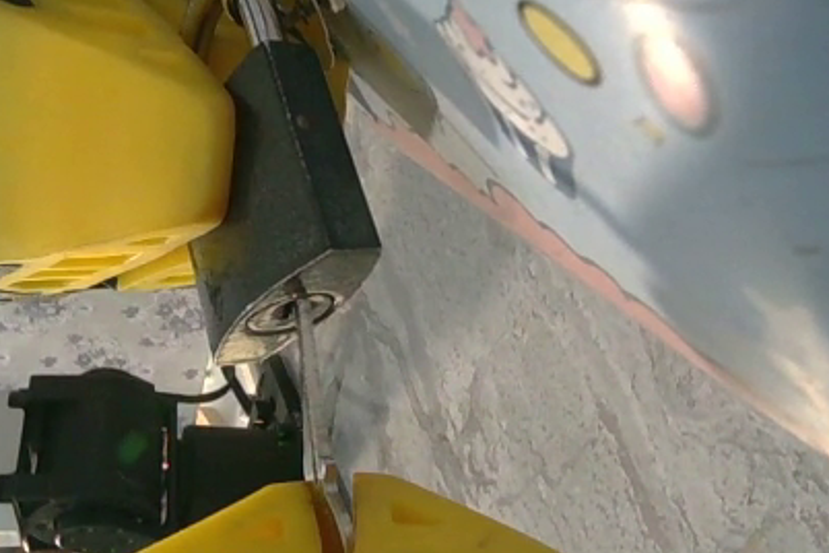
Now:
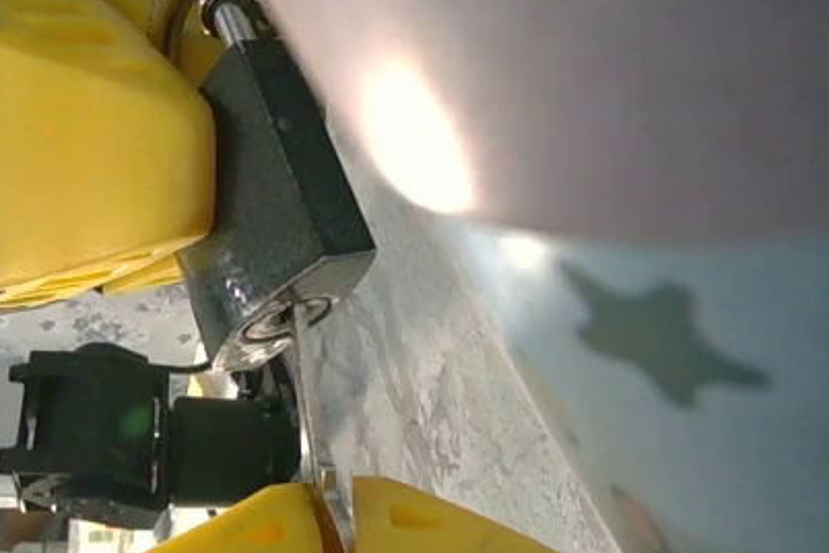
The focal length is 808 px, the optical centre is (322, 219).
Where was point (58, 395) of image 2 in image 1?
[61, 418]
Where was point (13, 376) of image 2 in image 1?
[12, 401]
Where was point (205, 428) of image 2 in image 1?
[215, 456]
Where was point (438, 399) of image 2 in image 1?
[469, 411]
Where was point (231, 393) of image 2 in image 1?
[242, 422]
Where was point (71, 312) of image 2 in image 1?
[73, 348]
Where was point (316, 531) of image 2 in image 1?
on the gripper
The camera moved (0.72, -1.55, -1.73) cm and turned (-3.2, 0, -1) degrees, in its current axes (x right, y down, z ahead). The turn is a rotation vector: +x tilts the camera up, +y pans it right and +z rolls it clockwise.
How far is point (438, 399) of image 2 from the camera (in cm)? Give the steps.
Match in image 1: (469, 411)
Lens distortion: small
Without the rotation = (469, 411) rotated by (3.2, 0, 1) degrees = (464, 366)
Shift in y = 366 - 399 = -33 px
Pixels from centre = 366 - 219 = 147 px
Depth = (focal length * move down - pixels from centre * move ahead) / shift = (808 * (-1.55) - 147 * (-1.73)) / (-33) = (-1252.4 - (-254.31)) / (-33) = -998.09 / (-33) = 30.2 cm
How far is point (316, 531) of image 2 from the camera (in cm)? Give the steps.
Match in image 1: it moves with the camera, so can't triangulate
Depth by eye ≈ 7.8 cm
